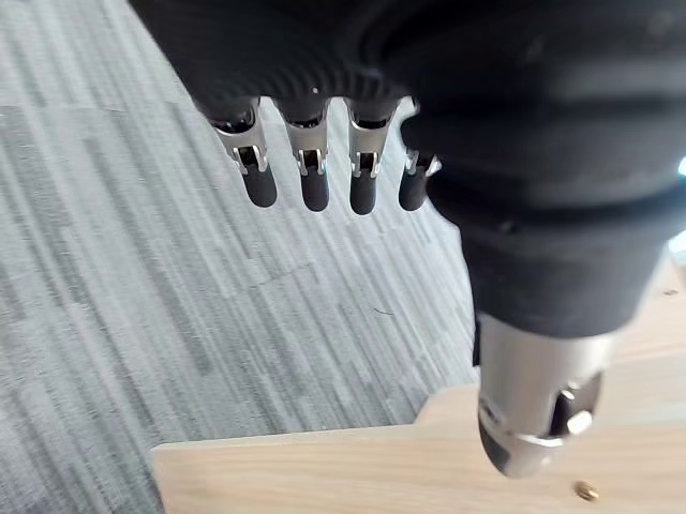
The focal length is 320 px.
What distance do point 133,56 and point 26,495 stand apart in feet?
2.902

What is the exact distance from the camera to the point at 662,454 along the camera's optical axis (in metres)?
0.120

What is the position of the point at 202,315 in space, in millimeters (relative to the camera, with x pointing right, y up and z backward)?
(-314, -100, -677)

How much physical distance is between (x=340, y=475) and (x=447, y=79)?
25.3 centimetres

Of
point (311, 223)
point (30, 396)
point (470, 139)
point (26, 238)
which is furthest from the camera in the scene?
point (311, 223)

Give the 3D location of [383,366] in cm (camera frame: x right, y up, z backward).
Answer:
(9.5, -31.2, -101.8)

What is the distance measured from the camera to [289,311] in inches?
33.12

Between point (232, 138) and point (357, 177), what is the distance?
0.225 feet

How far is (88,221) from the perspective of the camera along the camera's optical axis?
59.1 centimetres

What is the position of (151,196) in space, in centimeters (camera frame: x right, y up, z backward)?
(-42.6, 15.0, -69.0)

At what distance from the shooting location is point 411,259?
4.524ft

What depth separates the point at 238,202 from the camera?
845 millimetres

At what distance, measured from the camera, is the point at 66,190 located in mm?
584

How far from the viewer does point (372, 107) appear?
10.8 centimetres

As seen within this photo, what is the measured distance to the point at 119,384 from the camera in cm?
53.9

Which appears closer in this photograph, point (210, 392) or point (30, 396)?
point (30, 396)

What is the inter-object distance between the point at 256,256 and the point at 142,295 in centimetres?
27.5

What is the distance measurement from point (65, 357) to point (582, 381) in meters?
0.672

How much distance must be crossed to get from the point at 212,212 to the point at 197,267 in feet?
0.494

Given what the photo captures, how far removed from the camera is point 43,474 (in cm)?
44.1

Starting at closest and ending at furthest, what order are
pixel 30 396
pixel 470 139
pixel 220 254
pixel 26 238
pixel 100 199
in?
pixel 470 139, pixel 30 396, pixel 26 238, pixel 100 199, pixel 220 254

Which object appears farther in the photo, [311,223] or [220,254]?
[311,223]
